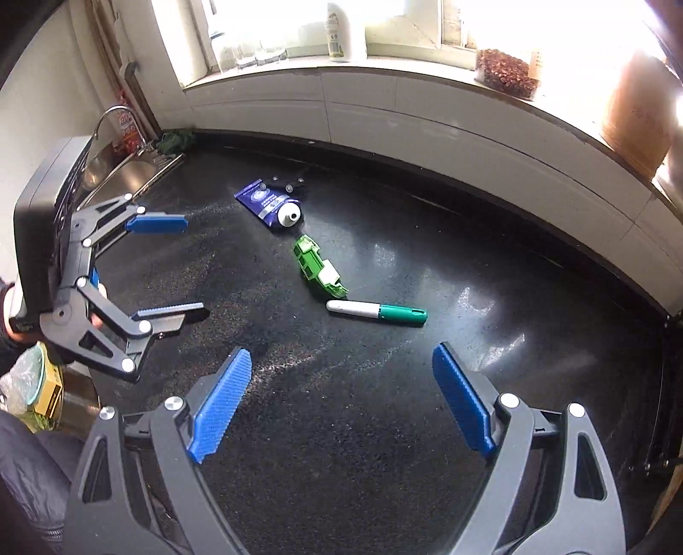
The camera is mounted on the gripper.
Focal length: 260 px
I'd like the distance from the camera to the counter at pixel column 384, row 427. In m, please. 0.202 metres
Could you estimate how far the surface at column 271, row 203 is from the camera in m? 0.353 metres
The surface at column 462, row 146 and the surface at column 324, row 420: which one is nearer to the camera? The surface at column 324, row 420
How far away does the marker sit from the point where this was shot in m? 0.250 metres
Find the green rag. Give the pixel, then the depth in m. column 172, row 141, 0.535 metres
